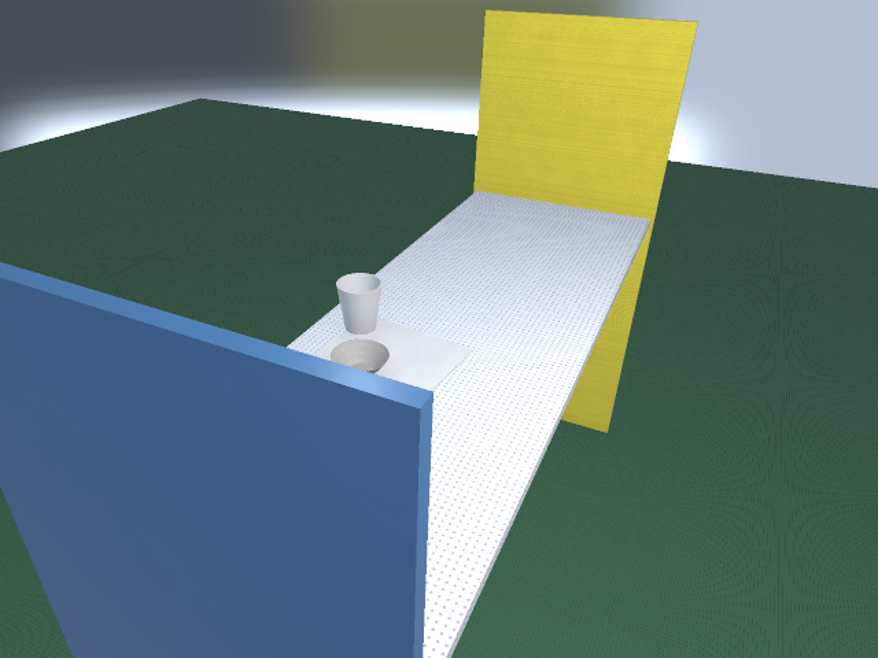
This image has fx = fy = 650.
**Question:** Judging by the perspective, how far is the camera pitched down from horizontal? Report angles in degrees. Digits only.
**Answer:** 31

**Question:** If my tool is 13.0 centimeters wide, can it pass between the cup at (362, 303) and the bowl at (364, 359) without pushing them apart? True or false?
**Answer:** false

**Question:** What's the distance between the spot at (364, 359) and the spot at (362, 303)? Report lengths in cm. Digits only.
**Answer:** 11.4

